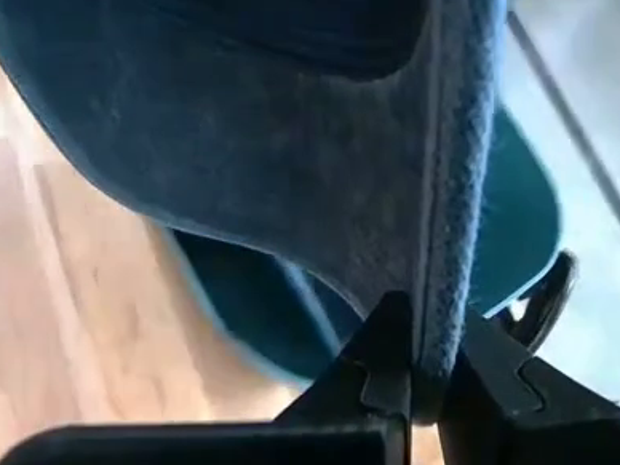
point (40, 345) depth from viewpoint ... 28.7cm
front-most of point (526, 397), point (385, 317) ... point (526, 397)
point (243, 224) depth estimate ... 15.3cm
